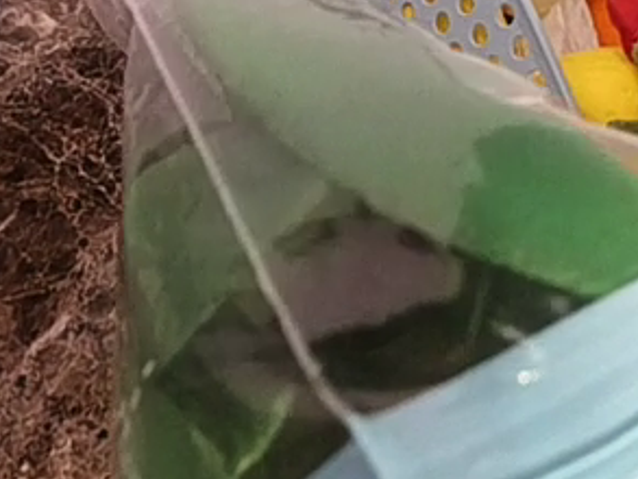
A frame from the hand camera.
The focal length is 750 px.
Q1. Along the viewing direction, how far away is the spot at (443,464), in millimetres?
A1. Roughly 44 mm

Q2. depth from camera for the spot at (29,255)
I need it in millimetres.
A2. Roughly 217 mm

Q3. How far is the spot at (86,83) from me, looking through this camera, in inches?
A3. Roughly 9.7 in

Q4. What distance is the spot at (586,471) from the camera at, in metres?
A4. Roughly 0.041 m

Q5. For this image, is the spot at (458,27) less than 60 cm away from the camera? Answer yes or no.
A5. Yes

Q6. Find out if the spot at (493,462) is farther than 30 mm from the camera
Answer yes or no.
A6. Yes

